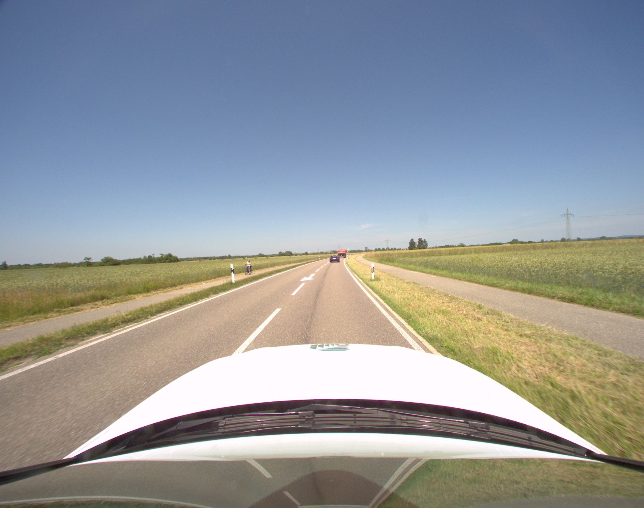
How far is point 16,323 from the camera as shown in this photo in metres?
8.00

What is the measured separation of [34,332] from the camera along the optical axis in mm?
6936

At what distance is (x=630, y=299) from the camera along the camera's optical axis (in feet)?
20.4

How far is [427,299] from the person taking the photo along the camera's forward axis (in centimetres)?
766

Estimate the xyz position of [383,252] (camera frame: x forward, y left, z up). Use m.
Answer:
(61.45, -14.53, -0.06)

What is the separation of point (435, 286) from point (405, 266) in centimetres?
1409

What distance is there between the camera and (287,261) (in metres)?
55.0

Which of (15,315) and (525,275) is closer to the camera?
(15,315)

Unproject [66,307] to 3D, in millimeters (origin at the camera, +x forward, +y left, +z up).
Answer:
(10308, 11109, -2312)

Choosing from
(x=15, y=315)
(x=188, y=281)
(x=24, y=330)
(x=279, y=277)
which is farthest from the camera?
(x=188, y=281)

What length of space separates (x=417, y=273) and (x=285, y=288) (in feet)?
38.6

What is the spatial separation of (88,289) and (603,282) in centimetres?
2199

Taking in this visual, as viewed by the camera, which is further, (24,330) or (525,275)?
(525,275)

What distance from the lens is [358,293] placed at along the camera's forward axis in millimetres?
9212

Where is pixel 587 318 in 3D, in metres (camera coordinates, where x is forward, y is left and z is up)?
(5.57, -6.04, -1.50)

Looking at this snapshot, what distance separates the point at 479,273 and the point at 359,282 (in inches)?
298

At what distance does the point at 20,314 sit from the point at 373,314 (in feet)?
41.6

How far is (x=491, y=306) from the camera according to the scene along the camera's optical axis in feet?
22.4

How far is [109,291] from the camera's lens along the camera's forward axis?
1307cm

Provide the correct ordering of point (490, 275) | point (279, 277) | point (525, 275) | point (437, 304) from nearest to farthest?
point (437, 304) < point (525, 275) < point (490, 275) < point (279, 277)

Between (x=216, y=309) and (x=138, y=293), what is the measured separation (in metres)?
11.0

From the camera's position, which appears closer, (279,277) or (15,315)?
(15,315)

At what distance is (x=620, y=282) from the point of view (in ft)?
24.5
